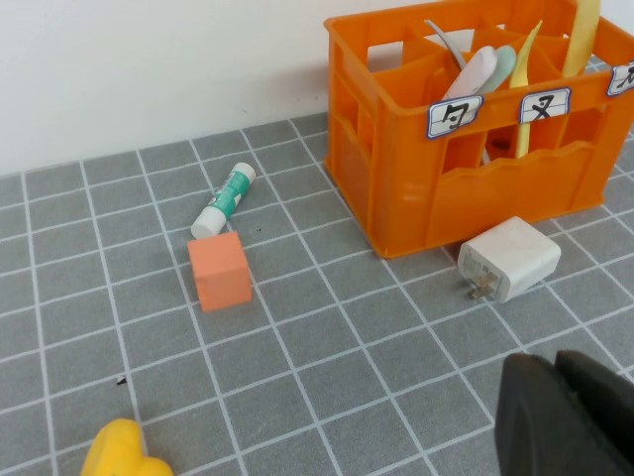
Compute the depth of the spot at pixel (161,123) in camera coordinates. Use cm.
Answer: 56.9 centimetres
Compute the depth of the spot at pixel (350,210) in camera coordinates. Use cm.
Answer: 51.0 centimetres
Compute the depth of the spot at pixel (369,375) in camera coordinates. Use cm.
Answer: 39.1 centimetres
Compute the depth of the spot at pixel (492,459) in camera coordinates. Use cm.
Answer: 35.0 centimetres
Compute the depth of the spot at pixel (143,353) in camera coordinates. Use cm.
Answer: 40.6 centimetres
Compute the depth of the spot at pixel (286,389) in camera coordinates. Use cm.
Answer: 38.4 centimetres
